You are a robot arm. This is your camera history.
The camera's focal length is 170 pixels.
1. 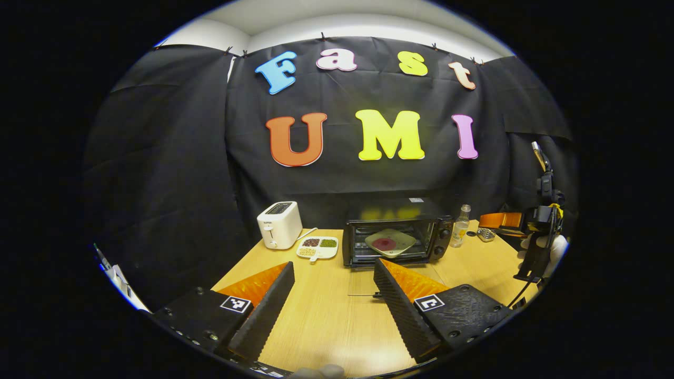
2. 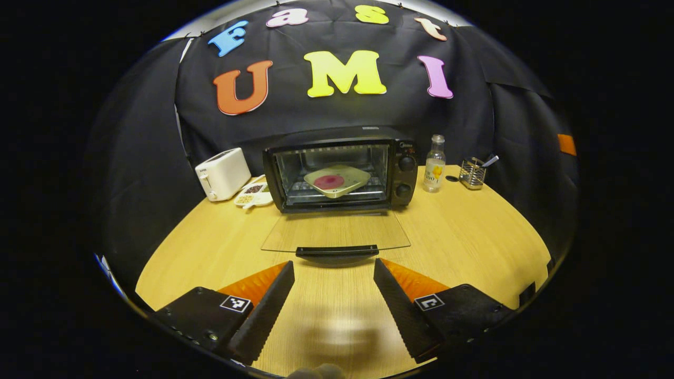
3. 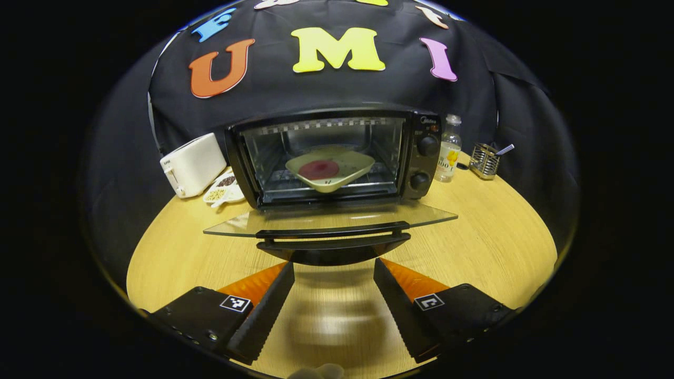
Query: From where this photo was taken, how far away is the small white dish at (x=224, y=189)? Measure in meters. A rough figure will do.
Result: It's about 0.36 meters away.
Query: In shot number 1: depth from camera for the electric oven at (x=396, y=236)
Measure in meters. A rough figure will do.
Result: The camera is 0.53 meters from the electric oven at (x=396, y=236).
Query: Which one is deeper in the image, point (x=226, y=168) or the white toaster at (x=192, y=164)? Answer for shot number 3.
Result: Point (x=226, y=168) lies farther out.
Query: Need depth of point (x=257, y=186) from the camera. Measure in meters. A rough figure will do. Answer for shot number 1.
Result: 0.81 meters from the camera.
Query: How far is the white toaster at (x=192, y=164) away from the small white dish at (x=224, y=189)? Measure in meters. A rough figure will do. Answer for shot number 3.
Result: Best guess: 0.13 meters.
